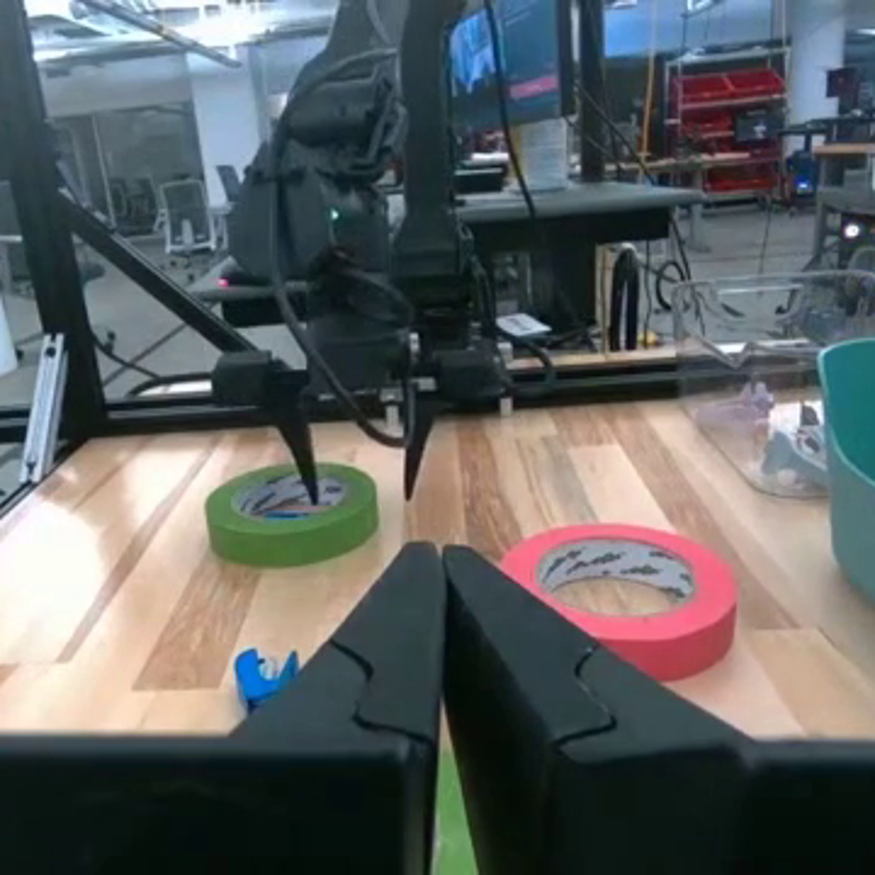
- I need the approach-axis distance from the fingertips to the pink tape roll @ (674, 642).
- 0.209 metres in the pointing direction.
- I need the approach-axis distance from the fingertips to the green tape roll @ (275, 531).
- 0.357 metres in the pointing direction.
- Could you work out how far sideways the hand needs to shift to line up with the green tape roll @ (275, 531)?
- 0.070 metres to the left.
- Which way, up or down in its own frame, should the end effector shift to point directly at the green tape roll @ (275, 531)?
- Move down.
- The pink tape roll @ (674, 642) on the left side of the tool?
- No.
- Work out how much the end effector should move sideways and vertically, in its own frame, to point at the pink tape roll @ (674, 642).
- Move 0.130 metres to the right and 0.158 metres down.
